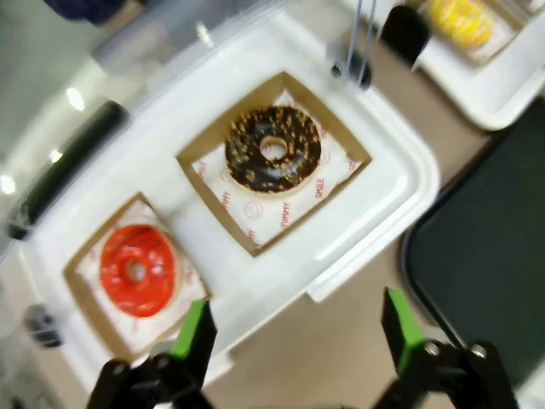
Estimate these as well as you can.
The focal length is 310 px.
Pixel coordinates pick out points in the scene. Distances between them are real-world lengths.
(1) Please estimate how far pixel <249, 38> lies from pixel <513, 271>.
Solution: The distance from pixel <249, 38> to pixel <513, 271> is 41.8 cm.
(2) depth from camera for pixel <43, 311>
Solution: Pixel <43, 311> is at a depth of 27.7 cm.
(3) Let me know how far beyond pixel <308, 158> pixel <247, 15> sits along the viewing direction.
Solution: From the camera, pixel <247, 15> is more distant than pixel <308, 158> by 5.1 cm.
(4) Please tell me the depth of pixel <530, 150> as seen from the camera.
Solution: The depth of pixel <530, 150> is 28.5 cm.
